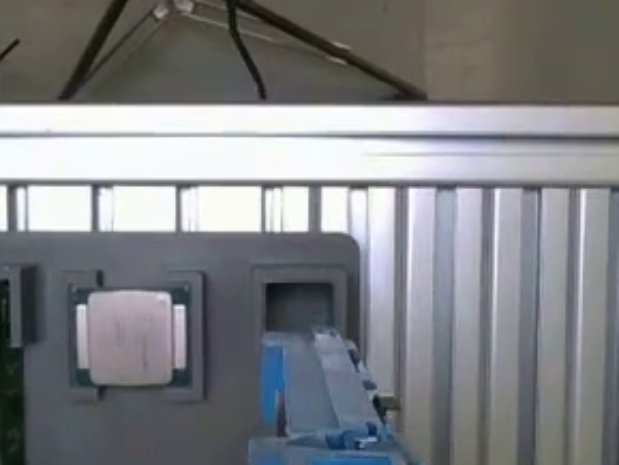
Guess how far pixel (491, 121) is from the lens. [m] It's 0.392 meters away.
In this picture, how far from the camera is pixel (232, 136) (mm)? Roughly 388 millimeters.
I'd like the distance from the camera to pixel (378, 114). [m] Its depth is about 0.389 meters.
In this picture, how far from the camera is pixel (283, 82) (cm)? I'd estimate 117.3 centimeters.
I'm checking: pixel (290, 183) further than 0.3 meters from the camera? Yes.
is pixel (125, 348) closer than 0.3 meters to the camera No.
